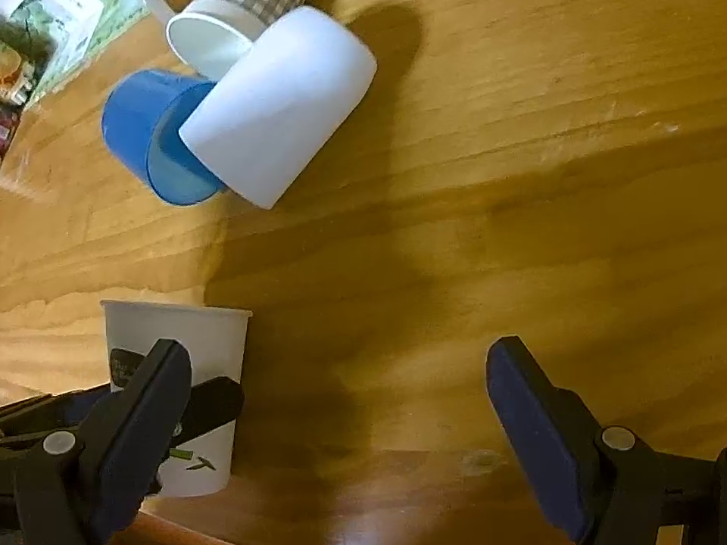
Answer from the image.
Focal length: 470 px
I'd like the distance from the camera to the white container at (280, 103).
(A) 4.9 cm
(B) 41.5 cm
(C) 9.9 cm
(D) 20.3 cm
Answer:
(D)
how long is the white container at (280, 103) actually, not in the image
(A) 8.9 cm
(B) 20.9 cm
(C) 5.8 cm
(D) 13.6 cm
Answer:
(A)
